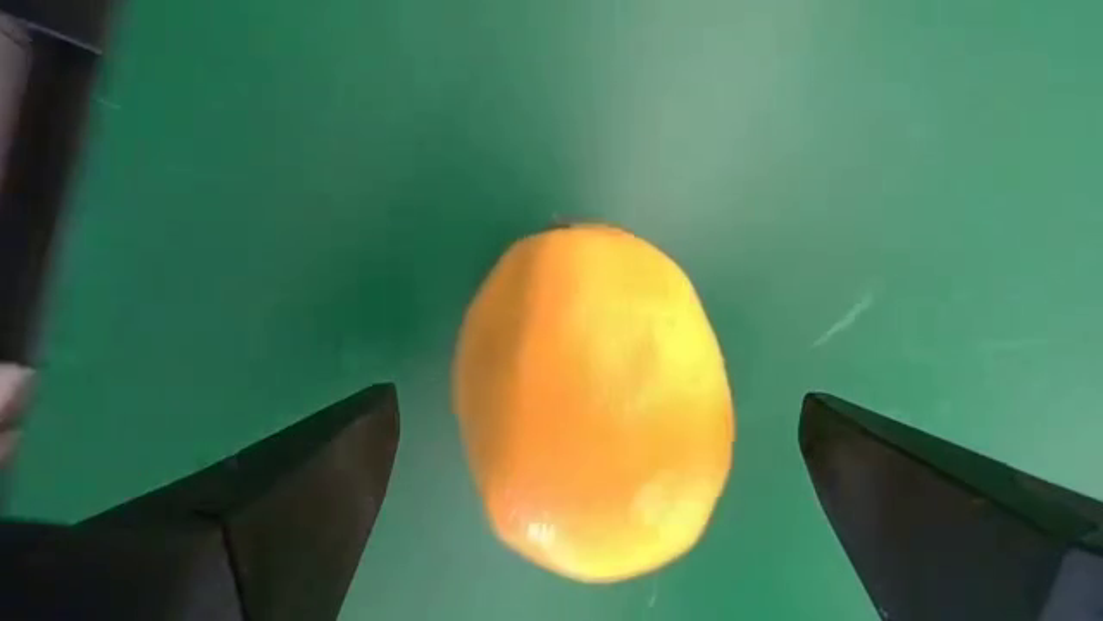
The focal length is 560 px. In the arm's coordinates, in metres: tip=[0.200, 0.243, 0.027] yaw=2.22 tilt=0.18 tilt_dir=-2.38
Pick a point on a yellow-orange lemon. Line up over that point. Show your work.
Yellow-orange lemon: pixel (593, 406)
Where the gripper would land: (608, 409)
Offset right in the picture ~ -0.004 m
Offset up in the picture ~ 0.007 m
Picture right, in the arm's axes = (cos(yaw), sin(yaw)) = (cos(2.22), sin(2.22)) = (-0.605, 0.797)
Picture up, in the arm's axes = (-sin(yaw), cos(yaw)) = (-0.797, -0.605)
Move = offset right * picture right + offset up * picture up = -0.004 * (-0.605, 0.797) + 0.007 * (-0.797, -0.605) = (-0.003, -0.007) m
New position = tip + move = (0.200, 0.243) + (-0.003, -0.007) = (0.197, 0.236) m
Length of the move = sqrt((-0.003)**2 + (-0.007)**2) = 0.008 m
Lined up to begin with (within 0.02 m)? 0.008 < 0.02, so yes
